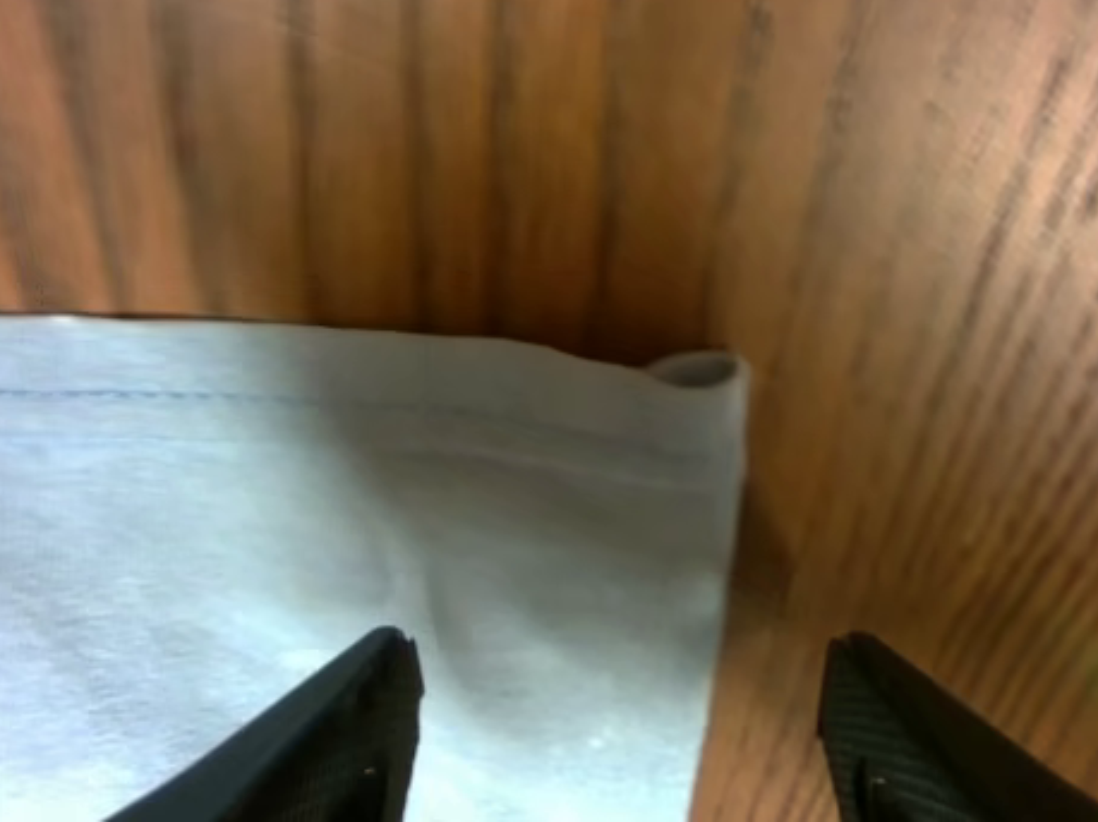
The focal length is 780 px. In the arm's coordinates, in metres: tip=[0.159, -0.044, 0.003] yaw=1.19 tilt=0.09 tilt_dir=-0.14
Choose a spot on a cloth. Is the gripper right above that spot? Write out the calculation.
Cloth: pixel (176, 497)
Where the gripper would land: (616, 591)
Offset right in the image ~ -0.057 m
Offset up in the image ~ 0.016 m
Image right, in the arm's axes = (cos(yaw), sin(yaw)) = (cos(1.19), sin(1.19)) = (0.372, 0.928)
Image up, in the arm's axes = (-sin(yaw), cos(yaw)) = (-0.928, 0.372)
Move = offset right * image right + offset up * image up = -0.057 * (0.372, 0.928) + 0.016 * (-0.928, 0.372) = (-0.036, -0.047) m
Target = tip + move = (0.159, -0.044) + (-0.036, -0.047) = (0.123, -0.091) m
Distance to move = sqrt((-0.036)**2 + (-0.047)**2) = 0.059 m
Lined up (within 0.02 m)? 0.059 >= 0.02, so no
